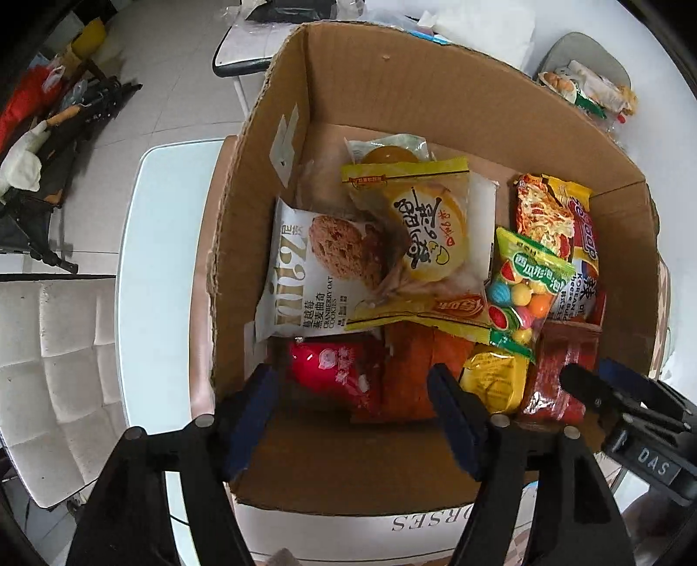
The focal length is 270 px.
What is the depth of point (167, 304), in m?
0.193
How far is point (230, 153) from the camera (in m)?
0.191
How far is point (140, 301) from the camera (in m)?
0.191
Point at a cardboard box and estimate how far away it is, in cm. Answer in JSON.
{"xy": [335, 75], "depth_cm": 13.2}
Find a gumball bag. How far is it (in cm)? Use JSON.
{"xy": [531, 277], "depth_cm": 15.9}
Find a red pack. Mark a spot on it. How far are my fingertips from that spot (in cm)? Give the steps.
Where the fingertips would meet: at (349, 366), depth ~ 13.1 cm
Red pack: at (342, 370), depth ~ 15.8 cm
Forward = object depth - fingertip depth = 15.8 - 13.1 = 2.7 cm
Right of the fingertips ~ -0.4 cm
Down from the fingertips ~ 1.0 cm
Total distance = sqrt(forward**2 + right**2 + down**2) = sqrt(2.7**2 + (-0.4)**2 + 1.0**2) = 2.9 cm
